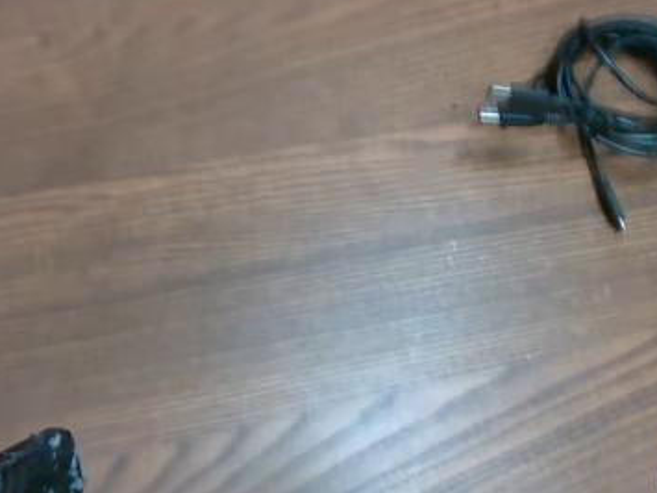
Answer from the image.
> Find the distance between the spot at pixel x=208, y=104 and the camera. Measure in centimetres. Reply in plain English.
In camera coordinates, the spot at pixel x=208, y=104 has a depth of 40 cm.
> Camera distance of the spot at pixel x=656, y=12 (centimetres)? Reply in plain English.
The distance from the camera to the spot at pixel x=656, y=12 is 45 cm.
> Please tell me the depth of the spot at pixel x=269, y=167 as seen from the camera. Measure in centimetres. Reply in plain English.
The camera is separated from the spot at pixel x=269, y=167 by 38 cm.
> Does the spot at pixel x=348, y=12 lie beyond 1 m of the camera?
No.
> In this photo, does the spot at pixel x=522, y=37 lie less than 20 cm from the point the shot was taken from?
No.
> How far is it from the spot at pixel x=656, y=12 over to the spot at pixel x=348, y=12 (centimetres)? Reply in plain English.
The distance from the spot at pixel x=656, y=12 to the spot at pixel x=348, y=12 is 24 cm.
